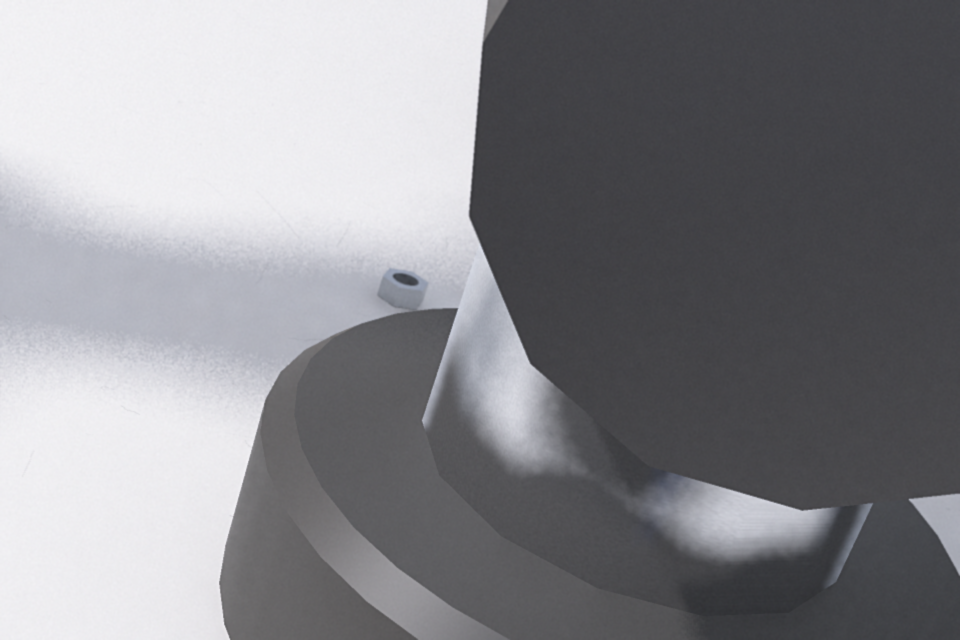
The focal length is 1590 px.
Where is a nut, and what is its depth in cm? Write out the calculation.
Position in the image: (402, 289)
Endpoints: (381, 282), (424, 295)
Apparent size = √((424 - 381)² + (295 - 282)²) = 45 px
Real size ≈ 1.0 cm
Depth = focal length × real size / apparent size = 1590 × 1.0 / 45 = 35.3 cm
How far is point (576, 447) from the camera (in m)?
0.206
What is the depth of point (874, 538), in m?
0.246
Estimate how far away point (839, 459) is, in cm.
18.5
